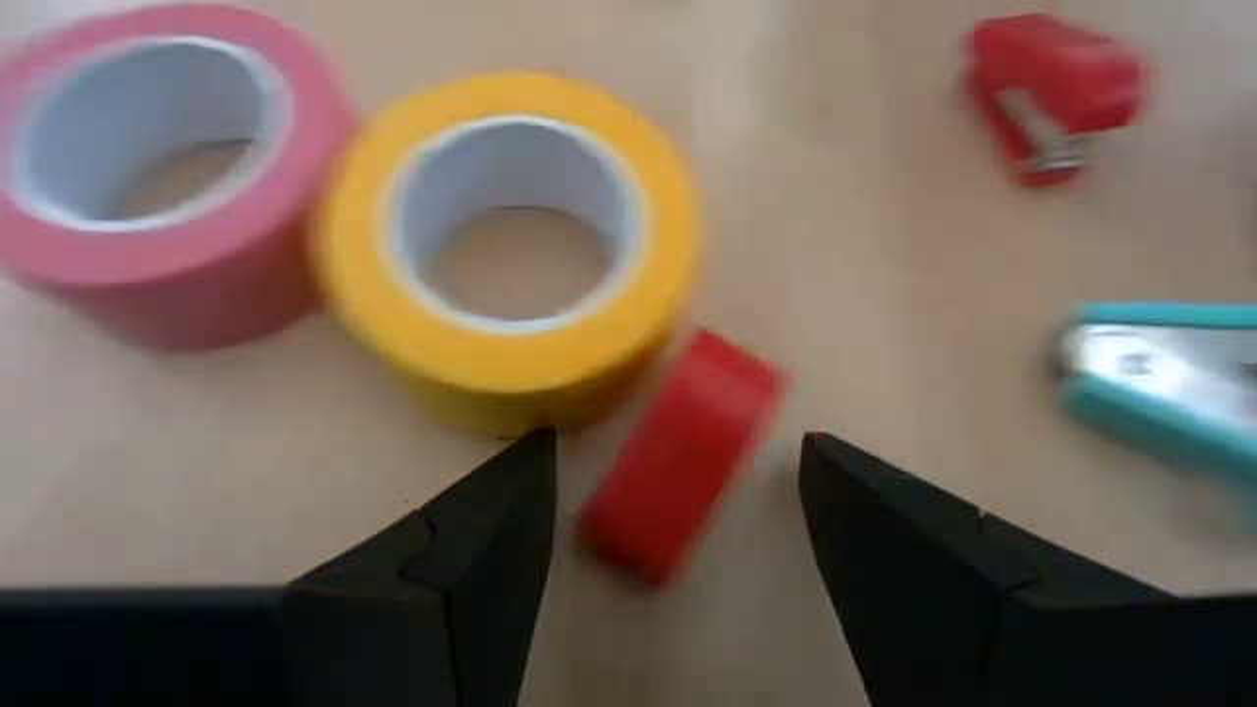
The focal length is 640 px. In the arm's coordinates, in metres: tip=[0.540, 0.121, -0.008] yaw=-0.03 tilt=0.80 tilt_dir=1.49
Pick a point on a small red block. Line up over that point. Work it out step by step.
Small red block: pixel (676, 456)
Where the gripper would land: (687, 459)
Offset right in the picture ~ -0.004 m
Offset up in the picture ~ -0.004 m
Picture right, in the arm's axes = (cos(yaw), sin(yaw)) = (cos(-0.03), sin(-0.03)) = (1.000, -0.030)
Picture up, in the arm's axes = (-sin(yaw), cos(yaw)) = (0.030, 1.000)
Move = offset right * picture right + offset up * picture up = -0.004 * (1.000, -0.030) + (-0.004) * (0.030, 1.000) = (-0.004, -0.004) m
Target = tip + move = (0.540, 0.121) + (-0.004, -0.004) = (0.536, 0.117) m
Length of the move = sqrt((-0.004)**2 + (-0.004)**2) = 0.006 m
Lined up to begin with (within 0.02 m)? 0.006 < 0.02, so yes
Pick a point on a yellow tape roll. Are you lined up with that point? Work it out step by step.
Yellow tape roll: pixel (515, 248)
Where the gripper would land: (687, 459)
Offset right in the picture ~ -0.031 m
Offset up in the picture ~ 0.040 m
Picture right, in the arm's axes = (cos(yaw), sin(yaw)) = (cos(-0.03), sin(-0.03)) = (1.000, -0.030)
Picture up, in the arm's axes = (-sin(yaw), cos(yaw)) = (0.030, 1.000)
Move = offset right * picture right + offset up * picture up = -0.031 * (1.000, -0.030) + 0.040 * (0.030, 1.000) = (-0.030, 0.041) m
Target = tip + move = (0.540, 0.121) + (-0.030, 0.041) = (0.510, 0.162) m
Length of the move = sqrt((-0.030)**2 + 0.041**2) = 0.051 m
Lined up (within 0.02 m)? 0.051 >= 0.02, so no
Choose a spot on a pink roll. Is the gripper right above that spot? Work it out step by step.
Pink roll: pixel (150, 167)
Where the gripper would land: (687, 459)
Offset right in the picture ~ -0.101 m
Offset up in the picture ~ 0.052 m
Picture right, in the arm's axes = (cos(yaw), sin(yaw)) = (cos(-0.03), sin(-0.03)) = (1.000, -0.030)
Picture up, in the arm's axes = (-sin(yaw), cos(yaw)) = (0.030, 1.000)
Move = offset right * picture right + offset up * picture up = -0.101 * (1.000, -0.030) + 0.052 * (0.030, 1.000) = (-0.099, 0.055) m
Target = tip + move = (0.540, 0.121) + (-0.099, 0.055) = (0.441, 0.176) m
Length of the move = sqrt((-0.099)**2 + 0.055**2) = 0.113 m
Lined up (within 0.02 m)? 0.113 >= 0.02, so no
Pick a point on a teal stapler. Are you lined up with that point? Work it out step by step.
Teal stapler: pixel (1169, 374)
Where the gripper would land: (687, 459)
Offset right in the picture ~ 0.082 m
Offset up in the picture ~ 0.013 m
Picture right, in the arm's axes = (cos(yaw), sin(yaw)) = (cos(-0.03), sin(-0.03)) = (1.000, -0.030)
Picture up, in the arm's axes = (-sin(yaw), cos(yaw)) = (0.030, 1.000)
Move = offset right * picture right + offset up * picture up = 0.082 * (1.000, -0.030) + 0.013 * (0.030, 1.000) = (0.082, 0.011) m
Target = tip + move = (0.540, 0.121) + (0.082, 0.011) = (0.622, 0.132) m
Length of the move = sqrt(0.082**2 + 0.011**2) = 0.083 m
Lined up (within 0.02 m)? 0.083 >= 0.02, so no
